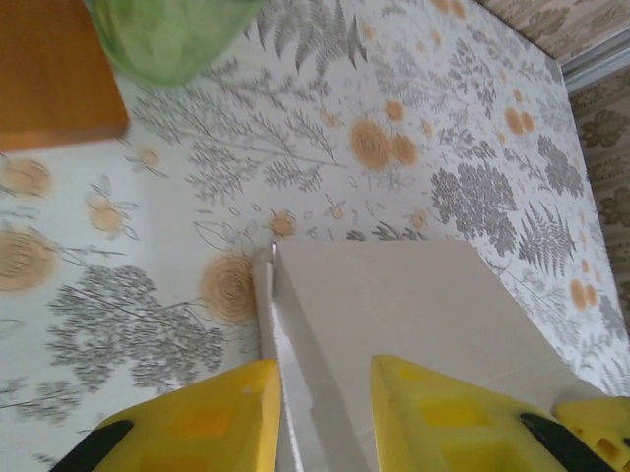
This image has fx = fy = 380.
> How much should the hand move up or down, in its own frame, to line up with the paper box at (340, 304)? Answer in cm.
down 5.2 centimetres
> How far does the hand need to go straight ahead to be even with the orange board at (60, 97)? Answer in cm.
12.0 centimetres
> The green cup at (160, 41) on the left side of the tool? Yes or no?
yes
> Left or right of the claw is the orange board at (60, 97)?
left
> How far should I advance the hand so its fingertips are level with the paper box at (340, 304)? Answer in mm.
102 millimetres
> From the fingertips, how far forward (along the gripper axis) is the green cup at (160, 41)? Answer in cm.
13.5 centimetres
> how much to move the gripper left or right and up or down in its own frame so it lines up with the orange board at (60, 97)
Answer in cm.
left 12.4 centimetres, then up 5.3 centimetres
